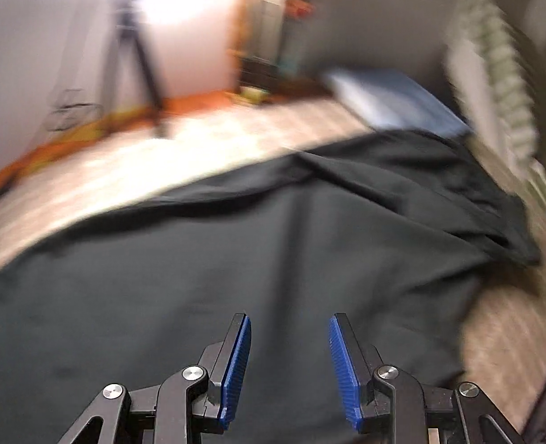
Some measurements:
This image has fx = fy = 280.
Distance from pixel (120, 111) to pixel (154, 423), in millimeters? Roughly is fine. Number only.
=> 428
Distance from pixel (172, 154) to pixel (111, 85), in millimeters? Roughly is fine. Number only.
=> 167
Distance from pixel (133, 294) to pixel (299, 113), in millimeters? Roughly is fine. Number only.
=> 326
